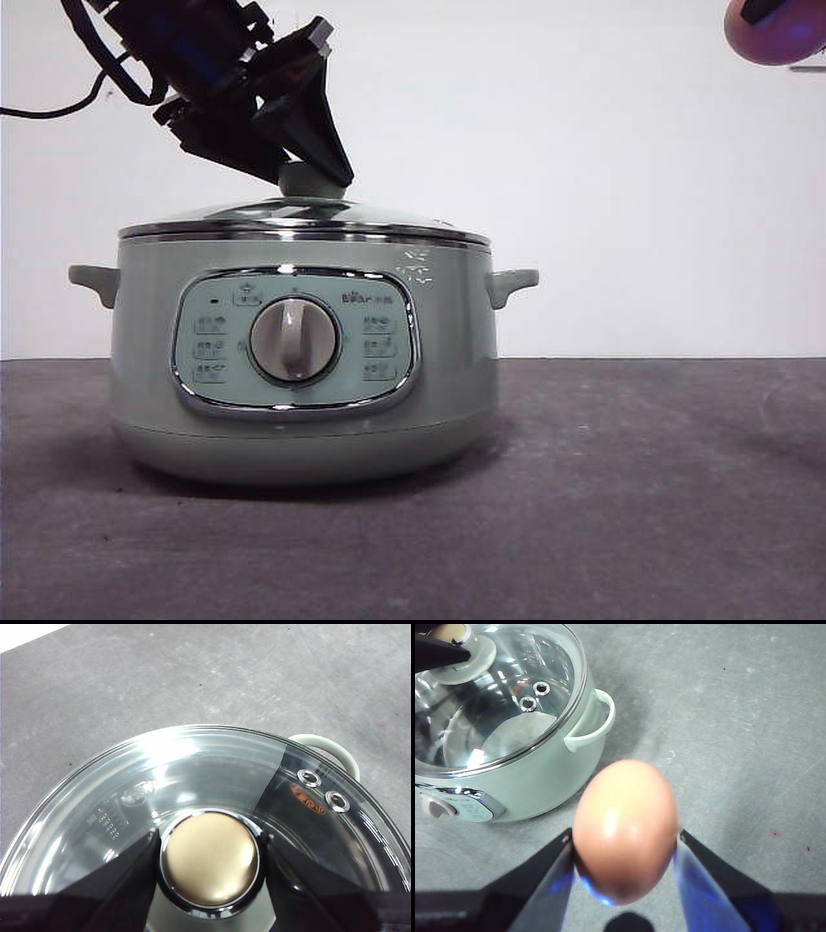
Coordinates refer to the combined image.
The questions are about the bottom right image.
(1) How far is it from the brown-orange egg at [625, 827] over to the spot at pixel [750, 708] (m)?
Solution: 0.407 m.
(2) In this image, which is closer: the brown-orange egg at [625, 827] or the spot at pixel [769, 796]?
Solution: The brown-orange egg at [625, 827].
(3) Distance from the spot at pixel [701, 869] to the spot at pixel [489, 740] (m)?
Solution: 0.400 m.
